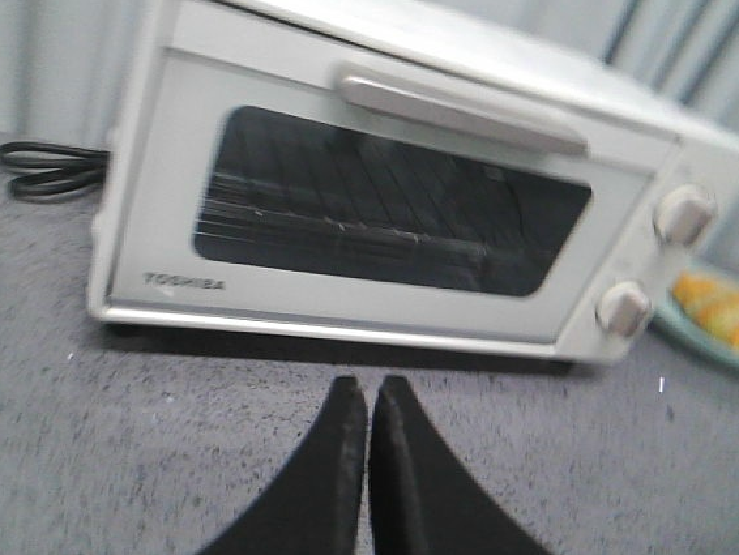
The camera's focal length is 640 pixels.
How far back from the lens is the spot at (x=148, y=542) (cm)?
27.8 cm

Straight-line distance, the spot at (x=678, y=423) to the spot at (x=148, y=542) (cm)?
37.0 cm

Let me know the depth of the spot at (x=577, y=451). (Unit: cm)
41.4 cm

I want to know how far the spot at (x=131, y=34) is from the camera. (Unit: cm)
53.2 cm

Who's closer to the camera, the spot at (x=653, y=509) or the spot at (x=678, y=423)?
The spot at (x=653, y=509)

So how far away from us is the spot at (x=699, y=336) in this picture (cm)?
58.0 cm

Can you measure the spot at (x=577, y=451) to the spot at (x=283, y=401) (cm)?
18.9 cm

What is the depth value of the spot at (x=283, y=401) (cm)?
37.0 cm

